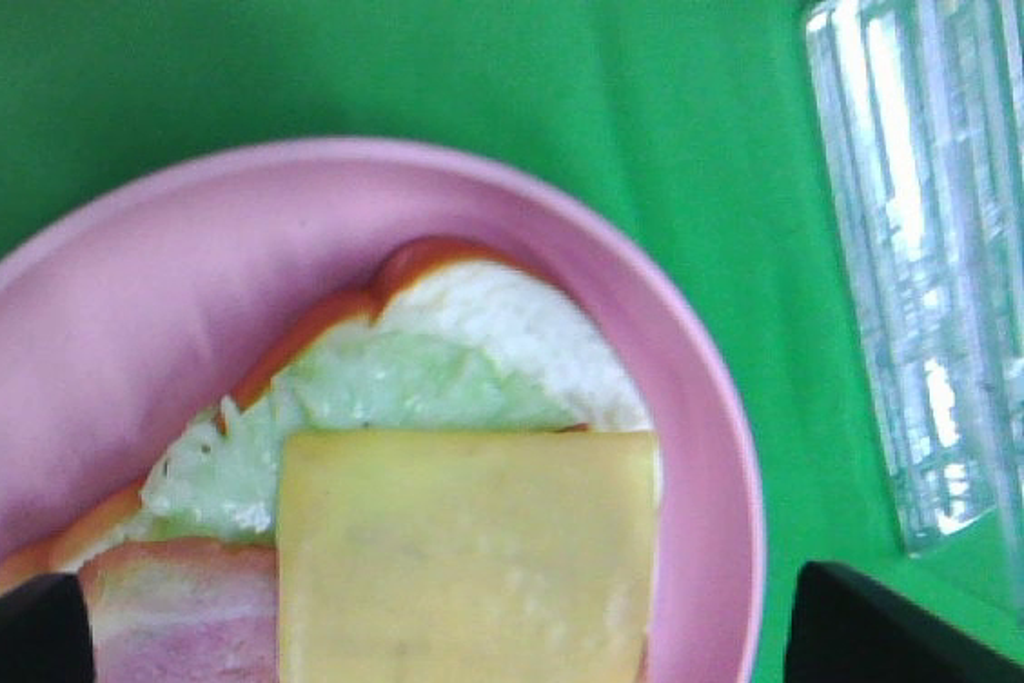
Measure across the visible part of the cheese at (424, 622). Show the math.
True size ≈ 8.5 cm
Edges: (280, 622), (645, 622)
Apparent size = 645 - 280 = 365 px
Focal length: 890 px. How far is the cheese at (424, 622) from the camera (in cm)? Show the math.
Distance = focal length × true size / apparent size = 890 × 8.5 / 365 = 20.7 cm
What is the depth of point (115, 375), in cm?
18.5
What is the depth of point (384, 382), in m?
0.183
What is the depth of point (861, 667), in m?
0.104
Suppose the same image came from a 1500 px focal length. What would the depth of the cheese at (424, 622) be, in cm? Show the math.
Distance = focal length × true size / apparent size = 1500 × 8.5 / 365 = 34.9 cm
